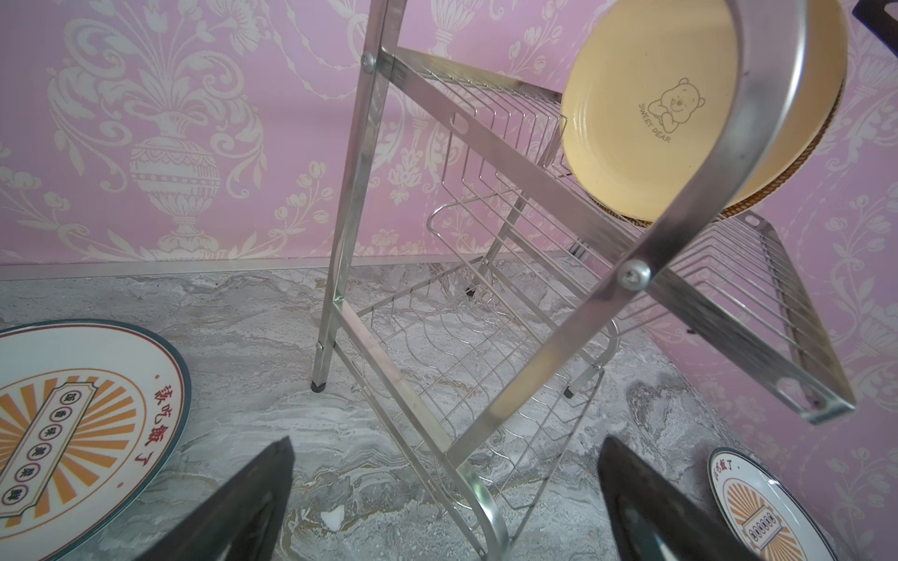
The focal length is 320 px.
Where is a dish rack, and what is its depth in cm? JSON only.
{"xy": [475, 359], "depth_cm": 49.4}
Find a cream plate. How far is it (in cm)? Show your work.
Position in the image: (95, 380)
Edges: (95, 320), (95, 531)
Size in pixels = 531 - 320 = 211 px
Physical size ~ 18.1 cm
Depth = focal length * physical size / size in pixels = 320 * 18.1 / 211 = 27.5 cm
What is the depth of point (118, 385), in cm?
29.6
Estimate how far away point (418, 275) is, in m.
0.580
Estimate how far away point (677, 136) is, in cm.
30.4
